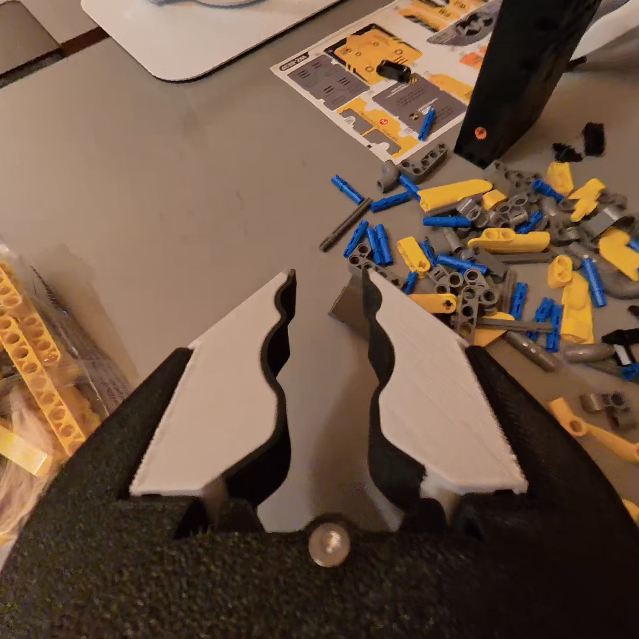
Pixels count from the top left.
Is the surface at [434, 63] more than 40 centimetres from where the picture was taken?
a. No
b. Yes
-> a
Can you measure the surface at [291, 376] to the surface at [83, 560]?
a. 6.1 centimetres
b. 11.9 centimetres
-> b
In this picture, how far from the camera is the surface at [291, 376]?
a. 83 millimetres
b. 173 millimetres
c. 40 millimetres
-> b
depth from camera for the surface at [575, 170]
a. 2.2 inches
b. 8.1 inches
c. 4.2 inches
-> b
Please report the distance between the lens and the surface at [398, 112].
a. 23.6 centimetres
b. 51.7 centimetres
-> a
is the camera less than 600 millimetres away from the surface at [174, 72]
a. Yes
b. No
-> a
